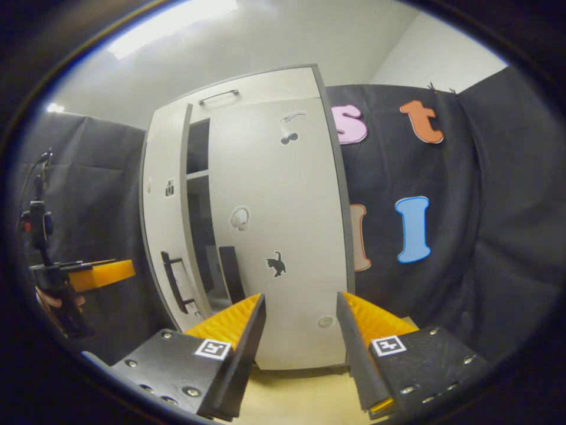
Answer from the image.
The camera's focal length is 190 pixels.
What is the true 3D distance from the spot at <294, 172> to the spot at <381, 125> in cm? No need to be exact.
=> 68 cm.
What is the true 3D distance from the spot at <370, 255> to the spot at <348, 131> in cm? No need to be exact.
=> 62 cm.
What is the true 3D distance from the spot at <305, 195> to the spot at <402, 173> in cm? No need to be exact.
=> 58 cm.
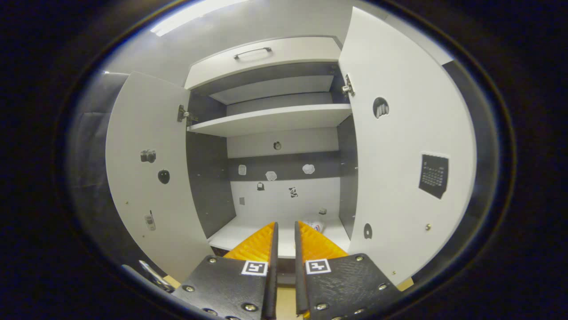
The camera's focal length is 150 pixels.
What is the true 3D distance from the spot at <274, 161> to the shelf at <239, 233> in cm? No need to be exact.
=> 38 cm.
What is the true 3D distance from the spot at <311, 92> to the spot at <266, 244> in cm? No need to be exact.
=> 65 cm.
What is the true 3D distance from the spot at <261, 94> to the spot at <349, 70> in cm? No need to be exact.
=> 41 cm.
